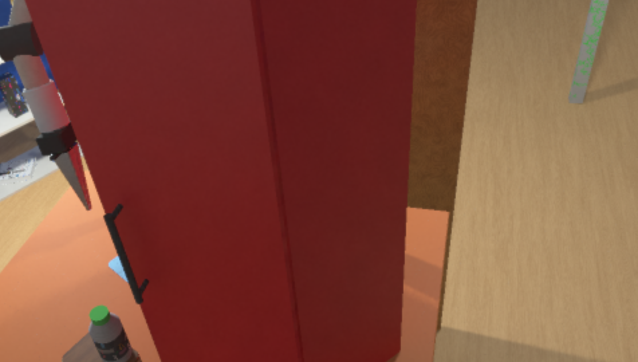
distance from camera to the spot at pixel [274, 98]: 59.7 cm
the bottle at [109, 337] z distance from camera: 88.0 cm
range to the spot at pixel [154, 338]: 92.5 cm
